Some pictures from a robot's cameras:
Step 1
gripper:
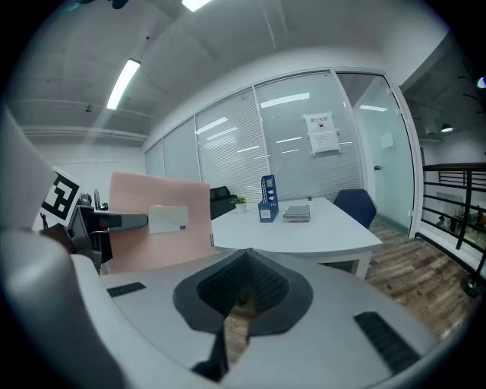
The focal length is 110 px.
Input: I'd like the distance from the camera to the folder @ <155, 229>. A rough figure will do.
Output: Roughly 0.2 m from the viewpoint.
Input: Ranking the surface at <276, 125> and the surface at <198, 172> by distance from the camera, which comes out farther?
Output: That's the surface at <198, 172>.
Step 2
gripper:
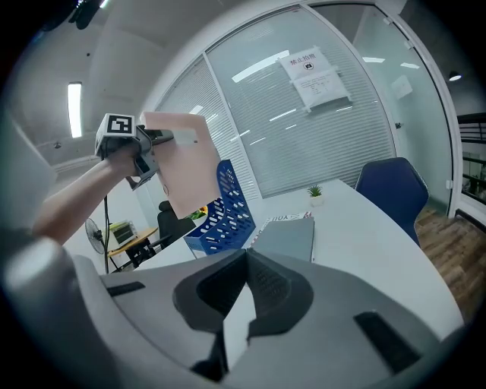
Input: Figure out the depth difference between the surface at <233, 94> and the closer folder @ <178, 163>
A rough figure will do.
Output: About 0.5 m.
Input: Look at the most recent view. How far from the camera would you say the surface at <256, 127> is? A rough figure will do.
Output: Approximately 0.8 m.
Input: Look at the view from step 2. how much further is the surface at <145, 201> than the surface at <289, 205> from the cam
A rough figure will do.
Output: My estimate is 1.5 m.
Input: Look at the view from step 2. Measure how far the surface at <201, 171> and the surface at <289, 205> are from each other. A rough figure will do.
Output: Somewhere around 0.4 m.
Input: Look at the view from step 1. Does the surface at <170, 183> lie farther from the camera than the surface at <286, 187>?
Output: nope
